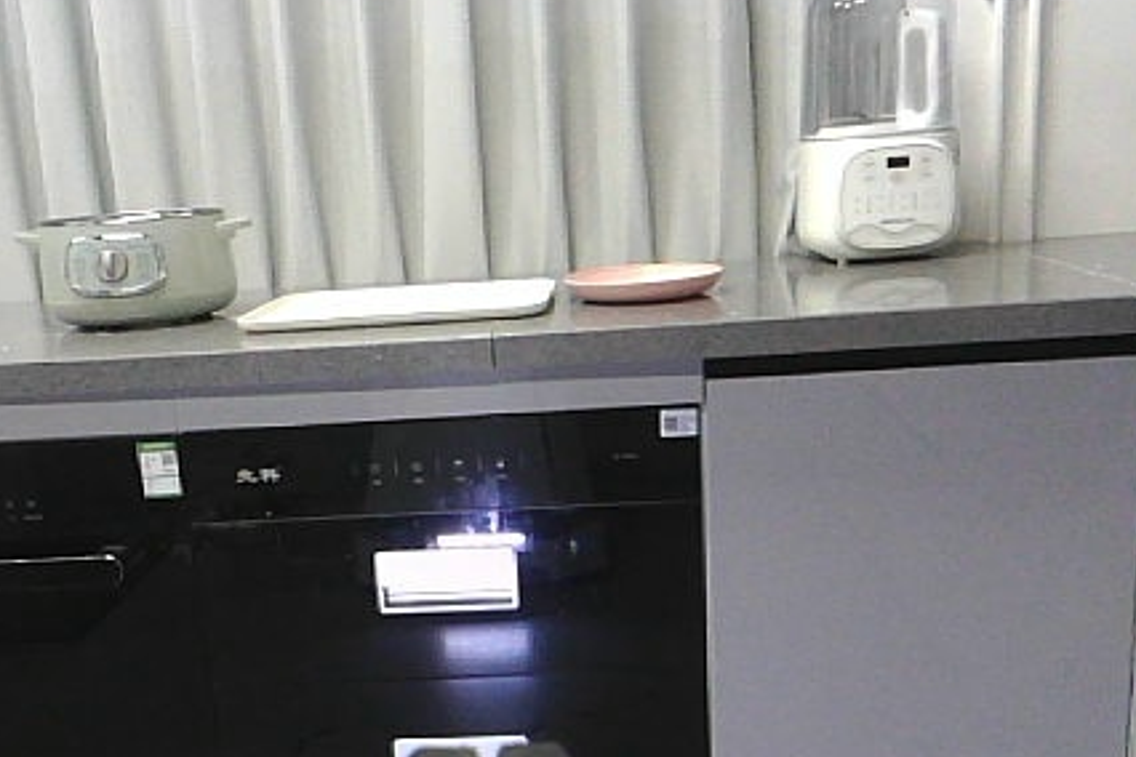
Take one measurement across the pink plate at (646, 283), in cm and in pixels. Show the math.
Real size: about 18.3 cm
Opposite edges: (569, 288), (721, 279)
Size in pixels = sqrt((721 - 569)^2 + (288 - 279)^2) = 152 px
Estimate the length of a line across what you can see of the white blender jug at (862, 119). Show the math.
Real size: about 21.4 cm
Opposite edges: (804, 122), (956, 116)
Size in pixels = sqrt((956 - 804)^2 + (122 - 116)^2) = 152 px
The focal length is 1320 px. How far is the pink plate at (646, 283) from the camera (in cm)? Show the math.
Distance = focal length * real size / size in pixels = 1320 * 18.3 / 152 = 158.9 cm
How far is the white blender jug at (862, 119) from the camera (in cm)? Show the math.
Distance = focal length * real size / size in pixels = 1320 * 21.4 / 152 = 185.8 cm
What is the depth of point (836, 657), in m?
1.514
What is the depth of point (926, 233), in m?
1.772
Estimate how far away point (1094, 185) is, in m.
1.937
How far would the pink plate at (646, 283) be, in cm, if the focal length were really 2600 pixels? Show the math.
Distance = focal length * real size / size in pixels = 2600 * 18.3 / 152 = 313.0 cm
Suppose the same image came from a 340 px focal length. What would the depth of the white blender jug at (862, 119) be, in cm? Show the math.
Distance = focal length * real size / size in pixels = 340 * 21.4 / 152 = 47.9 cm
